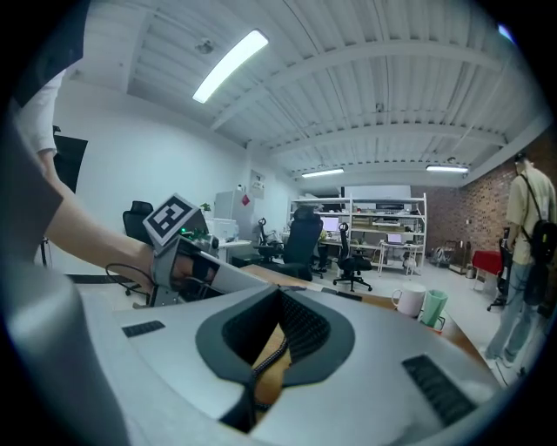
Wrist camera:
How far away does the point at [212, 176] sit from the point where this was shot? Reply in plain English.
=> About 7.4 feet from the camera.
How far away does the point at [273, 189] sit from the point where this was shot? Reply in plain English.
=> About 11.2 feet from the camera.
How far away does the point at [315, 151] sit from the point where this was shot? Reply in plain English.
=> About 9.8 feet from the camera.
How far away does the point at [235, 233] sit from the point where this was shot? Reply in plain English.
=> About 5.0 feet from the camera.
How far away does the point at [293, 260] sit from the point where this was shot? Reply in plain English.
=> About 4.3 feet from the camera.
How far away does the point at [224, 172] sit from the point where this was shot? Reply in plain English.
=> About 8.0 feet from the camera.
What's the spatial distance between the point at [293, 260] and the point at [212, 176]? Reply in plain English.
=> 6.8 feet
